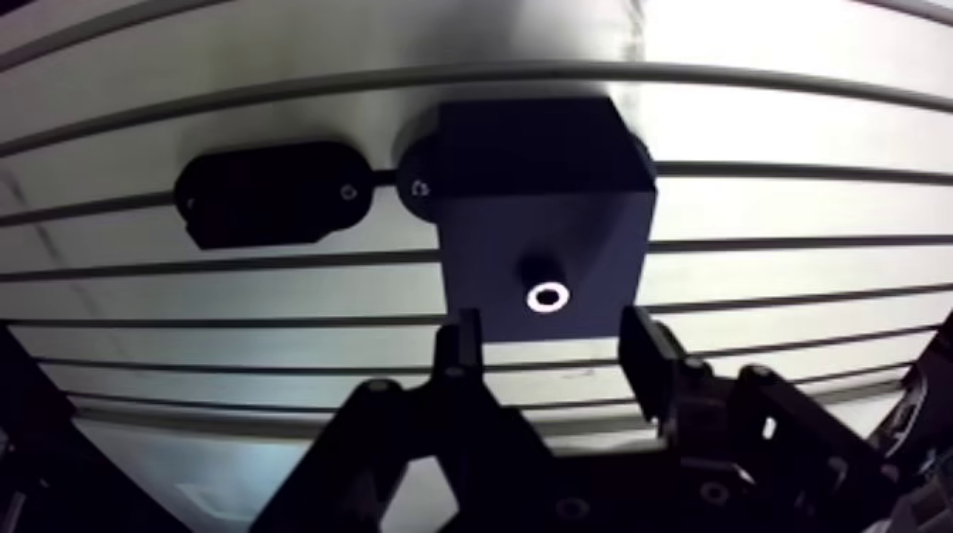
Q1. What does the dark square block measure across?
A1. 0.075 meters.

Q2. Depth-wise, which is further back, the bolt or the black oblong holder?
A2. The black oblong holder.

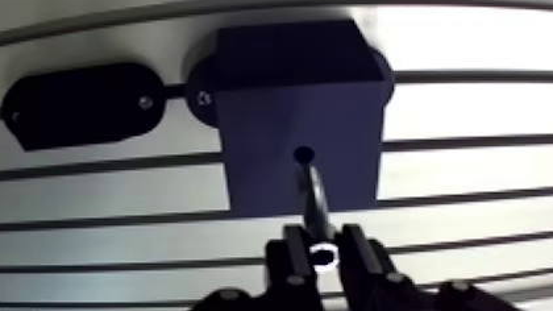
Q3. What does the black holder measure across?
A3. 0.045 meters.

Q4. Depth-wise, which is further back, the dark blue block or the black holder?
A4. The black holder.

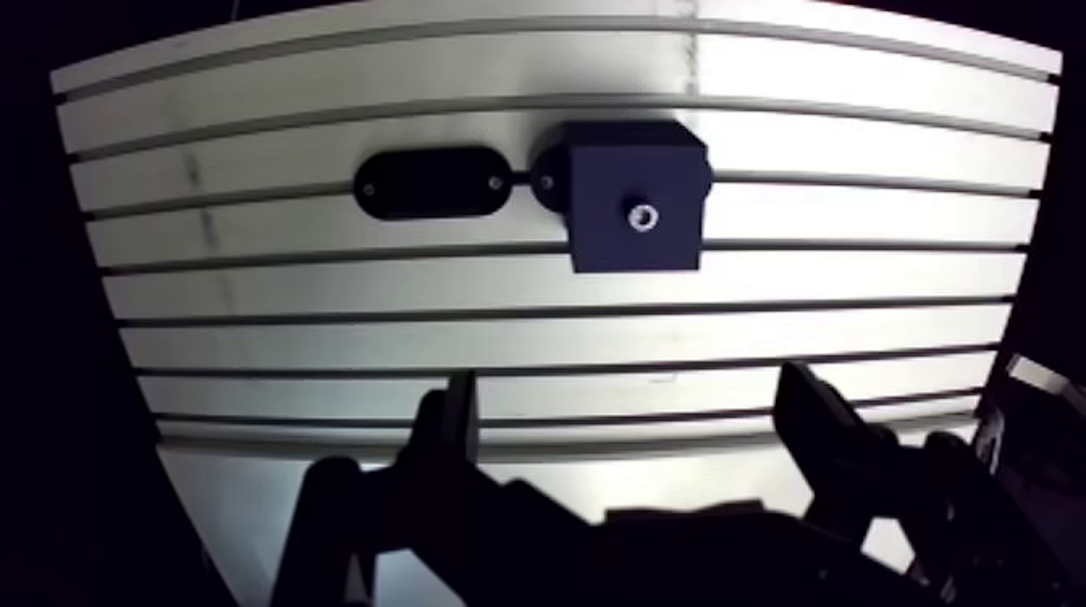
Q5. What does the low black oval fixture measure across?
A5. 0.046 meters.

